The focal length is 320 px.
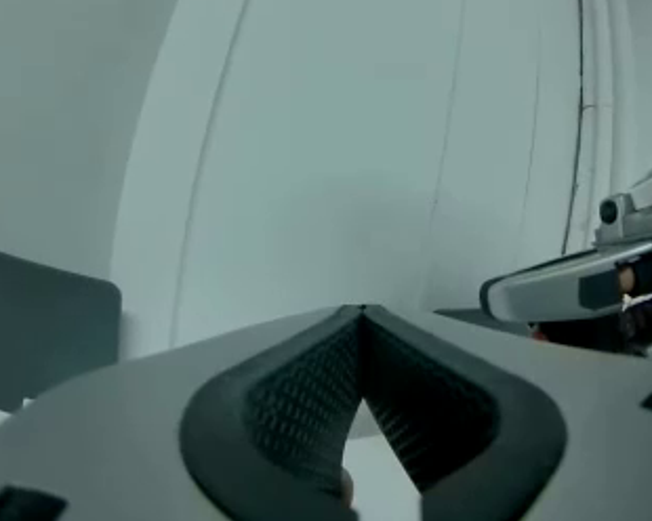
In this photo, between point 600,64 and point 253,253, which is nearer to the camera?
point 253,253

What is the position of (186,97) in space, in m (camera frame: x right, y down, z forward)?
(-0.207, -0.219, 0.394)

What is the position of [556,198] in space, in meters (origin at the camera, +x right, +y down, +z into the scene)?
(0.654, -0.140, 0.762)

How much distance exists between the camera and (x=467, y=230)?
650mm

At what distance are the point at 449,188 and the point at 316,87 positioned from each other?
337 mm

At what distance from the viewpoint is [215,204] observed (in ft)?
1.510

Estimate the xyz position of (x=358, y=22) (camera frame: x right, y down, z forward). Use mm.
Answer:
(52, -415, 447)

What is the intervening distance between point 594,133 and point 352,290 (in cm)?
89.0

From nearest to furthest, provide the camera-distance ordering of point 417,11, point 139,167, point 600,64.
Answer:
1. point 139,167
2. point 417,11
3. point 600,64

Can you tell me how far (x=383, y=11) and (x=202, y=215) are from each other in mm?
487

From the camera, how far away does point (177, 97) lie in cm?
39.0

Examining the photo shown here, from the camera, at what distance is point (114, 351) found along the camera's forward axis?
0.389 meters

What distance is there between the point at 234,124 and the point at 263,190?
0.358ft

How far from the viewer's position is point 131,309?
1.479 feet

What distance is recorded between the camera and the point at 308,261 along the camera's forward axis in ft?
1.752

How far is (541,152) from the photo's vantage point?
0.696 metres

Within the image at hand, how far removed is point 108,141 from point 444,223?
0.680 m

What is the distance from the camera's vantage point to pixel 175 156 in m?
0.415

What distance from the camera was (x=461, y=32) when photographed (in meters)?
0.525

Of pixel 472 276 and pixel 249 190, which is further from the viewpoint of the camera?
pixel 472 276

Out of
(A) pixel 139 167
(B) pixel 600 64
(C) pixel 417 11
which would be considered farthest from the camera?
(B) pixel 600 64

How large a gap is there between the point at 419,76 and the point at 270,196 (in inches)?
14.45

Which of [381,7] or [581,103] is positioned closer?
[381,7]
